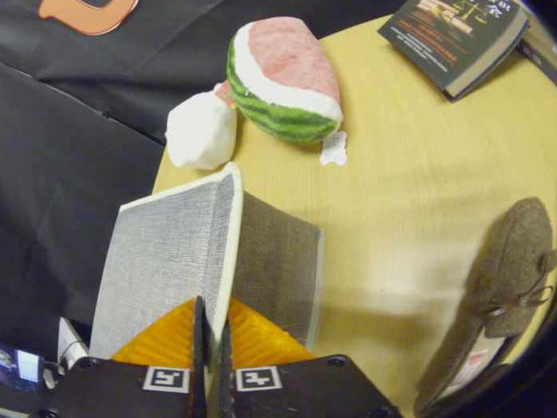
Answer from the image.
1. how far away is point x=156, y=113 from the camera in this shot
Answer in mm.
780 mm.
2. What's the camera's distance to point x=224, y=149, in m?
Estimated at 0.416 m.
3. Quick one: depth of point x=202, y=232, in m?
Approximately 0.156 m.
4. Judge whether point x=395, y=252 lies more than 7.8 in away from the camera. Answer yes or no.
yes
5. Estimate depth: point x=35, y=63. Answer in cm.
Its depth is about 42.9 cm.
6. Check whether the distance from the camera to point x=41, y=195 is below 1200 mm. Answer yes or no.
yes
